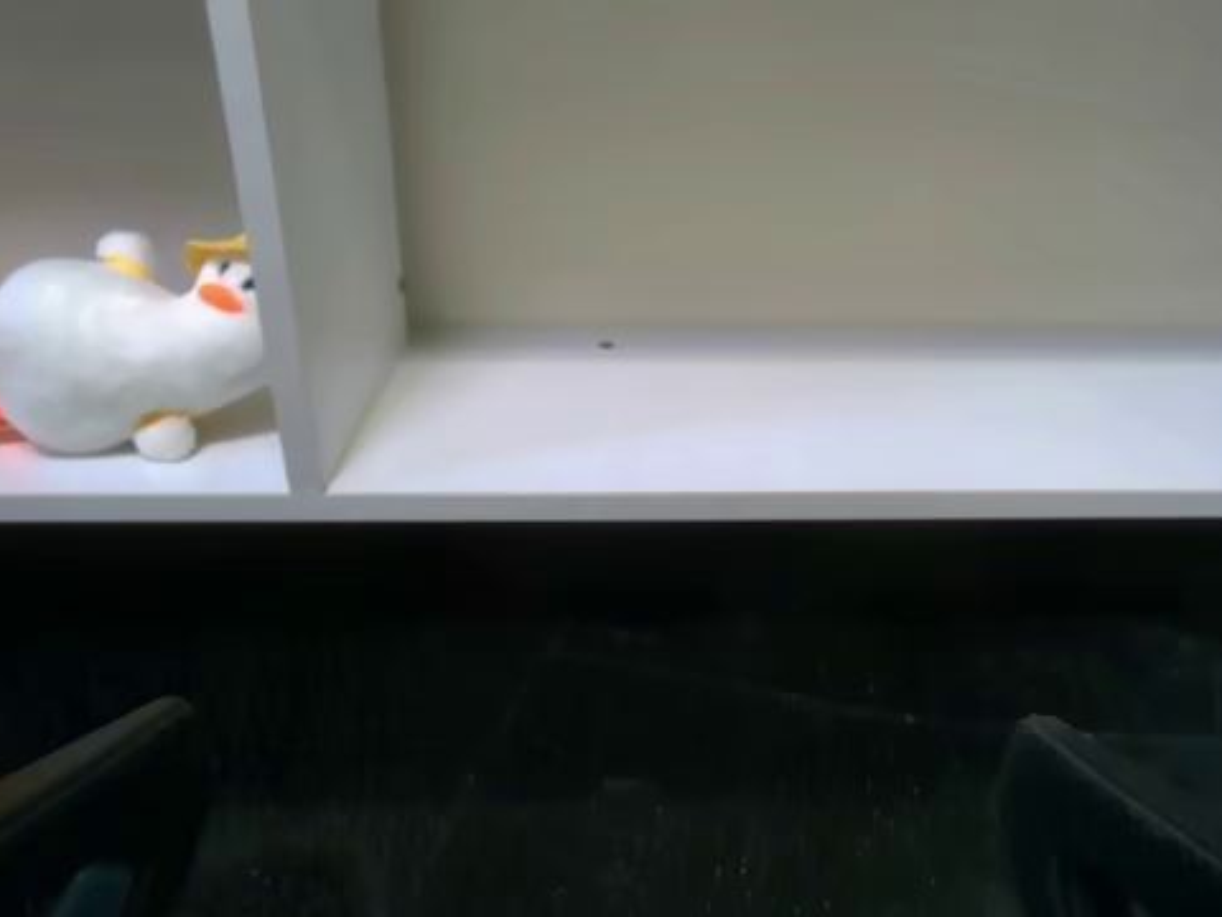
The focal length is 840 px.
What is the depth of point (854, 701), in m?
0.343
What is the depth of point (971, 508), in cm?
32.2
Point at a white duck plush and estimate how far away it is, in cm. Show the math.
Pixel: (118, 355)
Opposite edges: (56, 261), (56, 452)
Apparent size = 452 - 261 = 191 px
Actual size ≈ 7.5 cm
Distance = focal length × actual size / apparent size = 840 × 7.5 / 191 = 33.0 cm
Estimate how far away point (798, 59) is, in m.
0.424
